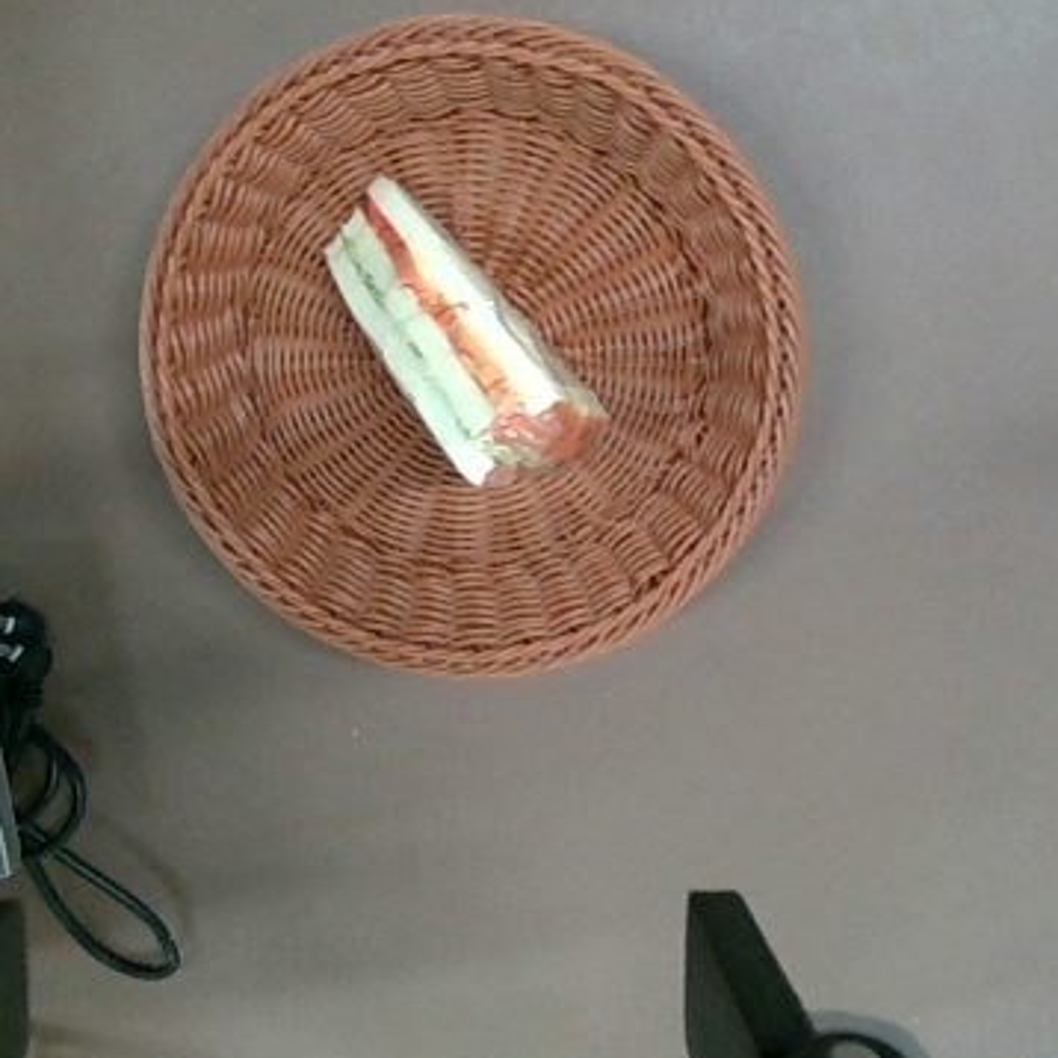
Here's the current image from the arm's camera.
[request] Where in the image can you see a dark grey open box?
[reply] Not in frame.
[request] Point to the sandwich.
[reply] <456, 341>
